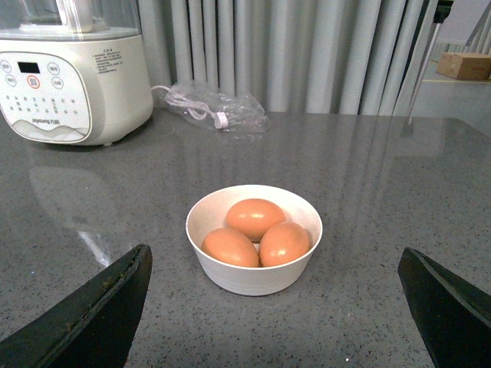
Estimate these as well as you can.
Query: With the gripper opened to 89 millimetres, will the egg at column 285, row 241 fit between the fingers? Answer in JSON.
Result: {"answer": true}
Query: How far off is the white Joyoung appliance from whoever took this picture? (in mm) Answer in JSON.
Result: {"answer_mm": 428}
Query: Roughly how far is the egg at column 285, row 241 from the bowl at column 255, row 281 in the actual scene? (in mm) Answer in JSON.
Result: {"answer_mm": 40}
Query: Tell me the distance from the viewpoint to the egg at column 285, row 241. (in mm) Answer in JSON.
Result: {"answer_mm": 248}
